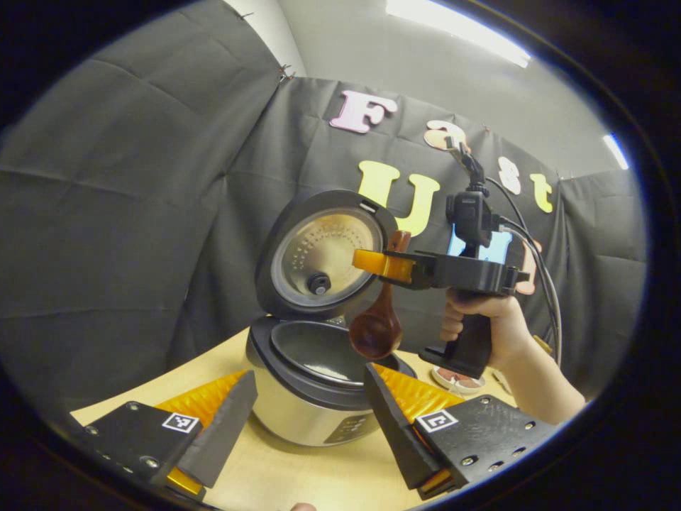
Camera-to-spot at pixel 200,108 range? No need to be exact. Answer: About 536 mm
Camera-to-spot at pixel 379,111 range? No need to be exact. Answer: About 953 mm
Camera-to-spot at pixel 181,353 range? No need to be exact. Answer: About 699 mm
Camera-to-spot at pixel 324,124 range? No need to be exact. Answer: About 928 mm
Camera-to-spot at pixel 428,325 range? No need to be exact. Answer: About 921 mm
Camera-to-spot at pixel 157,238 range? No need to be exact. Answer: About 542 mm
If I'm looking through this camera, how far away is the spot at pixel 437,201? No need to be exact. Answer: About 934 mm
